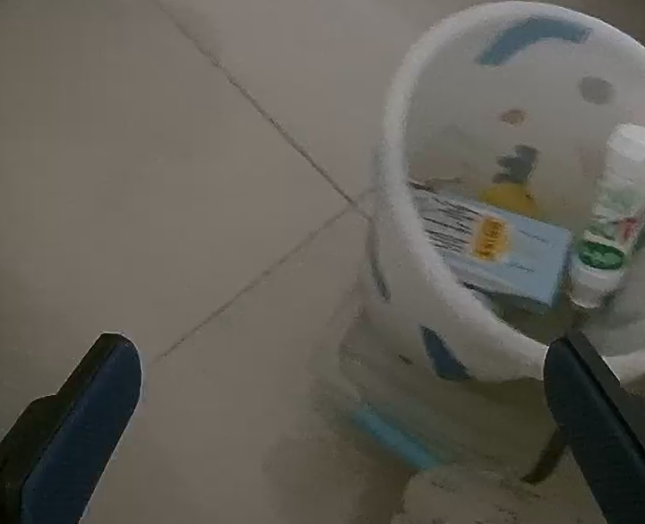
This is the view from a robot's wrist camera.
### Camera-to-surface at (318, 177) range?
53.4 centimeters

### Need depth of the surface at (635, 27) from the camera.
62.6 centimeters

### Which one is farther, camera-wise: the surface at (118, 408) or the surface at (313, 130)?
The surface at (313, 130)

